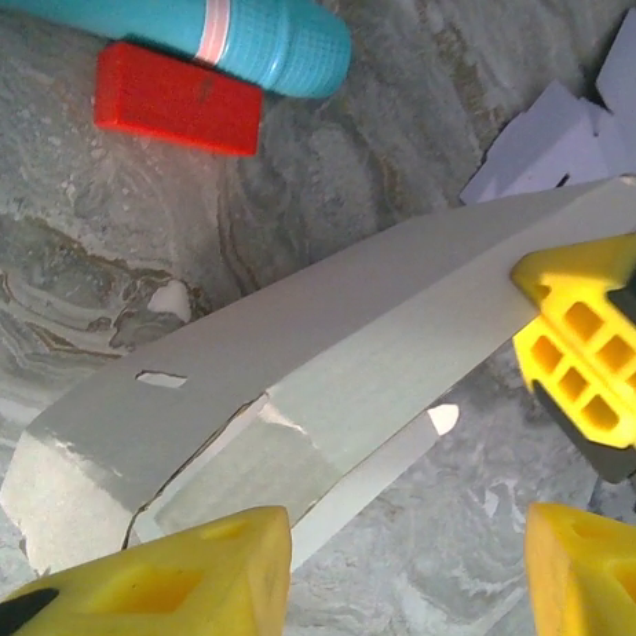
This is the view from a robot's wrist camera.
If a plan requires the teal tube to be right of the gripper in the camera view, is that requirement met? -> No.
Relative to the teal tube, does the gripper go toward or away from it when sliding slightly right in the camera's view? -> Away from.
